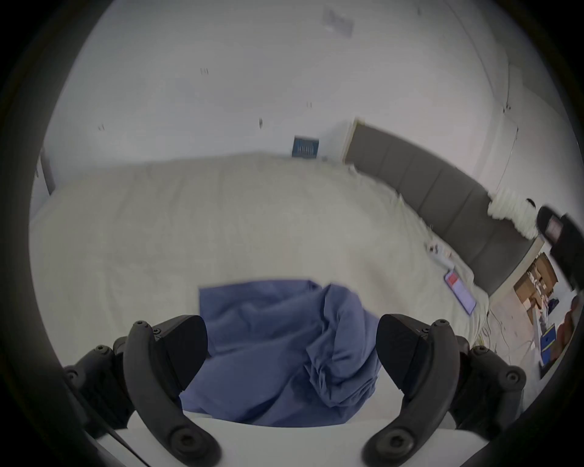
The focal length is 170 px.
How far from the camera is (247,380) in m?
0.182

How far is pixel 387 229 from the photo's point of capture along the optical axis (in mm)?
535

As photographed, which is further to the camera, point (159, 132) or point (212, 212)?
point (159, 132)

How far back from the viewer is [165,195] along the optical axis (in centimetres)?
45.4

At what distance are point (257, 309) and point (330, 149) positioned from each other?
1161 millimetres

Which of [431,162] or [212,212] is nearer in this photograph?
[212,212]

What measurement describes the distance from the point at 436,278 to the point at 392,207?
1.183ft

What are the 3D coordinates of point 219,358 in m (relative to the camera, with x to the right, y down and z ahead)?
(-0.108, 0.184, 0.196)

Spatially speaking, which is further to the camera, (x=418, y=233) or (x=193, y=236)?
(x=418, y=233)

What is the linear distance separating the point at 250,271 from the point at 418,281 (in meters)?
0.442

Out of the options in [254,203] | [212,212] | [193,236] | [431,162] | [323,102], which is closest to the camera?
[193,236]

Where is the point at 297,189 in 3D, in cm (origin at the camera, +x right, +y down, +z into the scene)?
(1.8, -16.5, 62.2)

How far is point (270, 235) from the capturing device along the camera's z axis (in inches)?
16.24

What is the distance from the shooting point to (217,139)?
31.94 inches

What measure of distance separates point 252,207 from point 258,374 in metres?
0.411

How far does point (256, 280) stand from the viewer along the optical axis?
316 millimetres

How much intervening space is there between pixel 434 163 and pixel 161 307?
0.983m

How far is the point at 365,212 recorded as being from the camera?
1.915 feet

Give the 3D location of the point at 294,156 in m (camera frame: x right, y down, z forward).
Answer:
(0.014, -0.508, 1.057)

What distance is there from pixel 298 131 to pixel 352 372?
1.135 metres

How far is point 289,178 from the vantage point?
0.689 metres

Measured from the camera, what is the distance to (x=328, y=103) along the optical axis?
87.5 cm

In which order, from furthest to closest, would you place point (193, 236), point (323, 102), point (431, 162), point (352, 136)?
point (352, 136), point (323, 102), point (431, 162), point (193, 236)
